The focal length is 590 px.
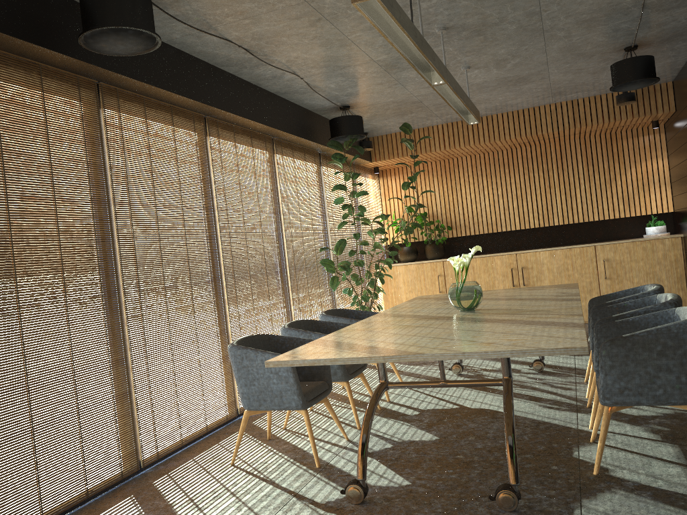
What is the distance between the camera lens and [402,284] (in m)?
10.7

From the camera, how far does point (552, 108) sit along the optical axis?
915cm

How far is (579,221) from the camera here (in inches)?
407

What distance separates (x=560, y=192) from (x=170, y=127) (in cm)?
733

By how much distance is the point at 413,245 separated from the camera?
448 inches

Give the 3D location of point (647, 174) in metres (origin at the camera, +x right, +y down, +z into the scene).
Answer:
(5.06, -1.39, 9.92)

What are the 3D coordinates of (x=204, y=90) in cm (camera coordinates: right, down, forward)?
(-130, -157, 559)

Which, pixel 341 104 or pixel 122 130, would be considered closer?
pixel 122 130

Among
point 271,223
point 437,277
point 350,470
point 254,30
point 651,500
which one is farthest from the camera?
point 437,277

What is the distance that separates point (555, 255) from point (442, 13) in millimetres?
5679

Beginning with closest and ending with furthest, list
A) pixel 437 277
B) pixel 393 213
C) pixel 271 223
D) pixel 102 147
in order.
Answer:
pixel 102 147 < pixel 271 223 < pixel 437 277 < pixel 393 213

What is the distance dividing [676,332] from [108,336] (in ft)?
12.6

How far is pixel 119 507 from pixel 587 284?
7885mm

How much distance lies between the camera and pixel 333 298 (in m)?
8.74

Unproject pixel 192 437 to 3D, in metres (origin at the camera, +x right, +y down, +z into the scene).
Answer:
(-1.34, 1.59, 5.26)

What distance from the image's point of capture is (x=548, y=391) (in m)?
5.72

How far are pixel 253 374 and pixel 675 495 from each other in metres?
2.82

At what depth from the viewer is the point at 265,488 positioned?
4033 millimetres

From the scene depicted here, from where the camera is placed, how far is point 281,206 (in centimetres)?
738

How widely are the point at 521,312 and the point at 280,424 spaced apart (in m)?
2.51

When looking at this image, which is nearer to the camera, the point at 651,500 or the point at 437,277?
the point at 651,500

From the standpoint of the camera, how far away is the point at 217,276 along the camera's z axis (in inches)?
237
